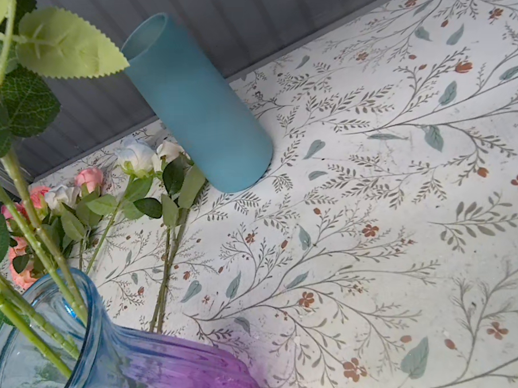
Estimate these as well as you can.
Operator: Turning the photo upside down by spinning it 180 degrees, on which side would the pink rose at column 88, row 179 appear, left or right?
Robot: right
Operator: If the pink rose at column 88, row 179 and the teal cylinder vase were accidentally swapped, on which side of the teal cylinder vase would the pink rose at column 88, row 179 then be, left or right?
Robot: right
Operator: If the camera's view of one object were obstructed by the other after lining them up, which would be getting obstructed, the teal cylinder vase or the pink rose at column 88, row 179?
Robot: the pink rose
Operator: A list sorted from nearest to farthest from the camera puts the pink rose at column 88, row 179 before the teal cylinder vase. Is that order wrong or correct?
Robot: wrong
